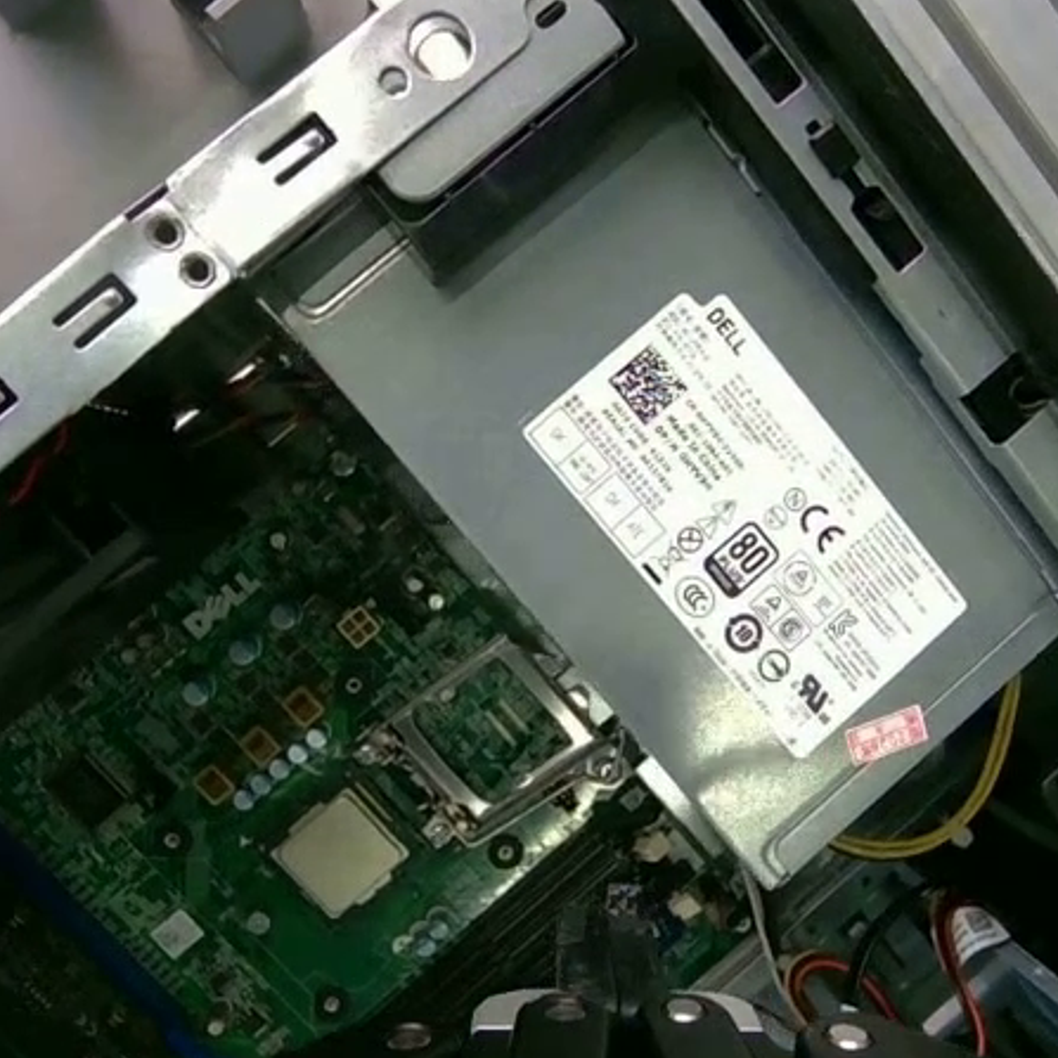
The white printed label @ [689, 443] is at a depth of 16 cm.
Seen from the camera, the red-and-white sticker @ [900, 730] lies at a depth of 17 cm.
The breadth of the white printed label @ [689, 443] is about 4 cm.
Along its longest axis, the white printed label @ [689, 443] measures 8 cm.
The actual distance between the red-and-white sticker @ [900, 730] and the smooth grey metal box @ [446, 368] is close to 10 cm.
